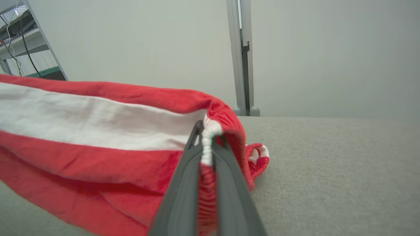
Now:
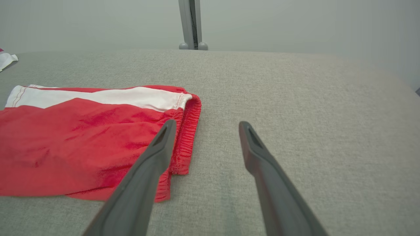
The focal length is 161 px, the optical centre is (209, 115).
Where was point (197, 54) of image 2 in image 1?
[259, 122]
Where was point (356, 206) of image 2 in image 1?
out of view
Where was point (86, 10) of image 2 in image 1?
[159, 84]
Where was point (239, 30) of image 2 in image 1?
[291, 95]
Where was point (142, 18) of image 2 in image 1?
[202, 89]
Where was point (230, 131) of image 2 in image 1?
[321, 215]
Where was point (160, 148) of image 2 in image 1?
on the gripper
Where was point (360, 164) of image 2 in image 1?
out of view
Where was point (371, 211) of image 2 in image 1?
out of view
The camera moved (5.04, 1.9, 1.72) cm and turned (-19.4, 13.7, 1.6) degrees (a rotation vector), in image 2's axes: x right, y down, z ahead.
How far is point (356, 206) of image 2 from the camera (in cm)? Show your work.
In image 1: out of view, so can't triangulate
Estimated depth ≈ 14.1 cm
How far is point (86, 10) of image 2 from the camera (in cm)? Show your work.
In image 1: (159, 84)
Lens distortion: too large to triangulate
Estimated depth ≈ 56.4 cm
